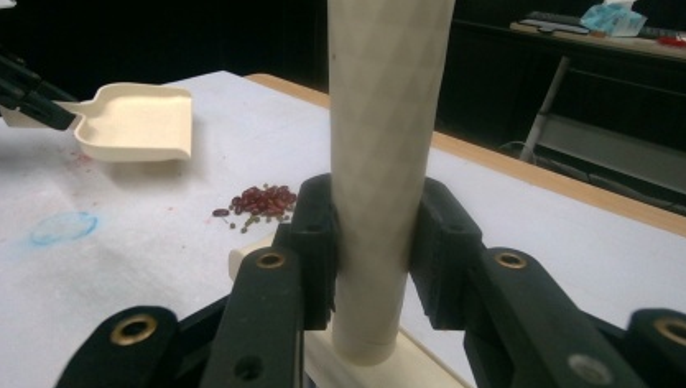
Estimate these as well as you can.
In terms of distance from the camera, does the surface at [74, 321] exceed the dustpan near [139, 120]? True or false?
False
So how far away from us is the surface at [576, 153] in this picture?
Approximately 149.7cm
i need the depth for the surface at [262, 130]
Approximately 50.1cm
